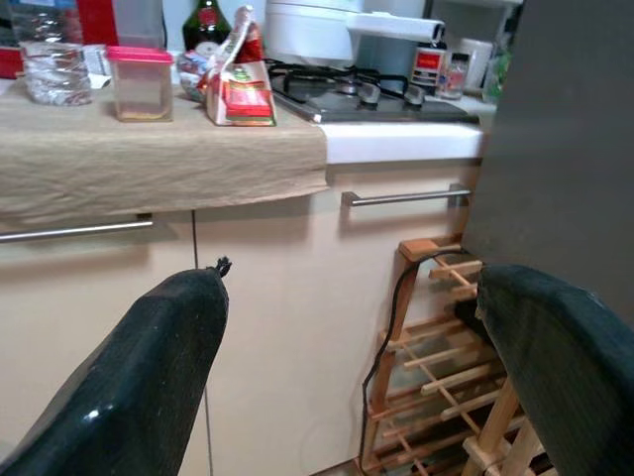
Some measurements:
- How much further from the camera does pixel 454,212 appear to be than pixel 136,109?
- 19.0 centimeters.
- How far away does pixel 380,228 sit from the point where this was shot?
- 56.3 centimeters.
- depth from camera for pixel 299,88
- 62.8 centimeters.
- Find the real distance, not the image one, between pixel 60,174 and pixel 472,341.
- 65.7 centimeters.
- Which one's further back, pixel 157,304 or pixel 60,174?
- Pixel 60,174.
